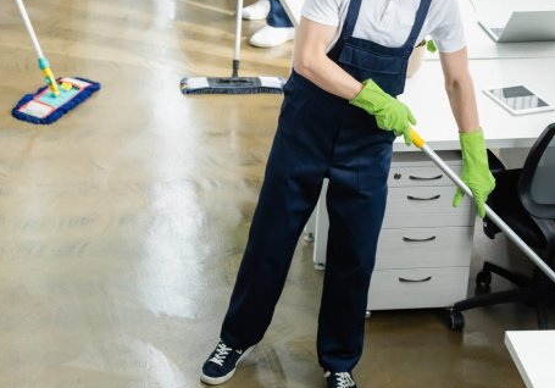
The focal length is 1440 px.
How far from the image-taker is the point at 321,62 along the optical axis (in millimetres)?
3701

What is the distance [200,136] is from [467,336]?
5.16ft

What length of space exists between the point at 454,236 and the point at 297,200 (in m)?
0.82

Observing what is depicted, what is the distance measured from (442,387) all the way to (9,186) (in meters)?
1.83

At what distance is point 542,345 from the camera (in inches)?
132

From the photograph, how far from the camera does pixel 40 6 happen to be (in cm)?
681

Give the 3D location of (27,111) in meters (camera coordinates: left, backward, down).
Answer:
(1.01, -5.77, -0.33)

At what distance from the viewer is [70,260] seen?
4871mm

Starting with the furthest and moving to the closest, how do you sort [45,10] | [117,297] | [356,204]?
[45,10]
[117,297]
[356,204]

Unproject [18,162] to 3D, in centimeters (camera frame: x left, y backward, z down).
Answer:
(98, -545, -12)

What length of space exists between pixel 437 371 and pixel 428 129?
74 centimetres

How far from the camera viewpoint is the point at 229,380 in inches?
171

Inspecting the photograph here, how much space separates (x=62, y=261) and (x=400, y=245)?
115 cm

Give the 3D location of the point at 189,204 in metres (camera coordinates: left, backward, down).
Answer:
(0.32, -5.28, 0.04)

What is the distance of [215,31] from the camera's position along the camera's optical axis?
6.73m

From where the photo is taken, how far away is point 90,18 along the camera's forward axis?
673 centimetres

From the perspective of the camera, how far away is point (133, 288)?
4.76 m

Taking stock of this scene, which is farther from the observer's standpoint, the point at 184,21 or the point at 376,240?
the point at 184,21

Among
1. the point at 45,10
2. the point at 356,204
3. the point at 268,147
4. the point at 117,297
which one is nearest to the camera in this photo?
the point at 356,204

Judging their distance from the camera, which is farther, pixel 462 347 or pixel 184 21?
pixel 184 21

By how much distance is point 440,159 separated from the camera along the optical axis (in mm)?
4324

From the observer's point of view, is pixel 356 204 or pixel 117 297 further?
pixel 117 297

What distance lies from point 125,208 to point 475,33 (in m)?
1.41
